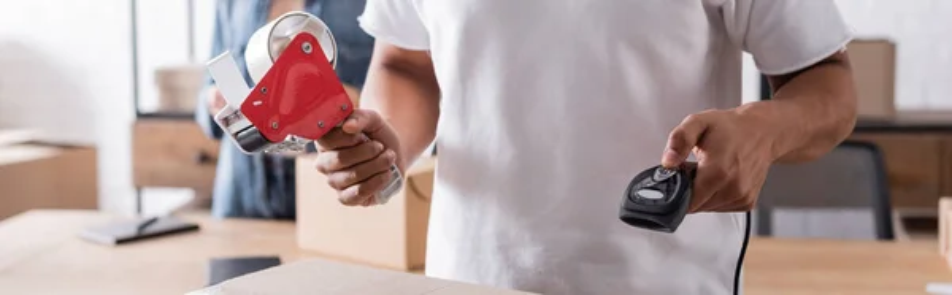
The barcode scanner @ (659,199) has a depth from the camera of 5.5 ft.
Weighing the cardboard box @ (365,224) against the roll of adhesive tape for camera distance, the nearer is the roll of adhesive tape.
Checking point (483,129) against point (743,183), the farther from the camera turns out to be point (483,129).
The distance separating point (822,88) and the barcode scanner @ (659,199) is roughly 1.0 ft.
